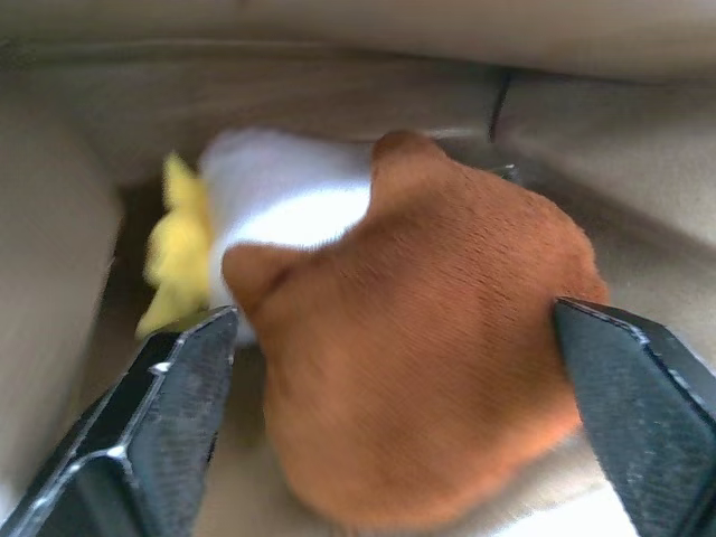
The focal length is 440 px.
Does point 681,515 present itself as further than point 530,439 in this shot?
No

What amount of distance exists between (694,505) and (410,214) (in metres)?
0.077

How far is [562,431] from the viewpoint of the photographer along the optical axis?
97 mm

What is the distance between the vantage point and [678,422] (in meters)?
0.065

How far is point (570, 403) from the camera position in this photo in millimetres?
96

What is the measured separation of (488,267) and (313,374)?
0.153 feet

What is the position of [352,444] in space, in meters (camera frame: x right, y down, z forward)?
(0.000, 0.040, 0.099)

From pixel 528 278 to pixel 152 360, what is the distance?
8.0 centimetres

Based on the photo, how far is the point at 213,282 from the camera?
0.127m

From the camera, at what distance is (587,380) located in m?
0.089

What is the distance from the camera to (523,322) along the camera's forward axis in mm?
100

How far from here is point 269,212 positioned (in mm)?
141

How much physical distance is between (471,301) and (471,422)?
2.7 centimetres

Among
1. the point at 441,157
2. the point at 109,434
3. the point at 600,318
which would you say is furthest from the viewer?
the point at 441,157

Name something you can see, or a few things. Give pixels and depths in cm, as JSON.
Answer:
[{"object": "orange-brown plush toy", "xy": [432, 368], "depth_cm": 10.1}, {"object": "white plush toy", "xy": [285, 196], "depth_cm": 14.4}]

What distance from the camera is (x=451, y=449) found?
0.100 m

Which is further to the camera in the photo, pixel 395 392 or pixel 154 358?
pixel 395 392

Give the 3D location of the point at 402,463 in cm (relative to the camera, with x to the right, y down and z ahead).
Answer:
(1.1, 4.4, 10.0)
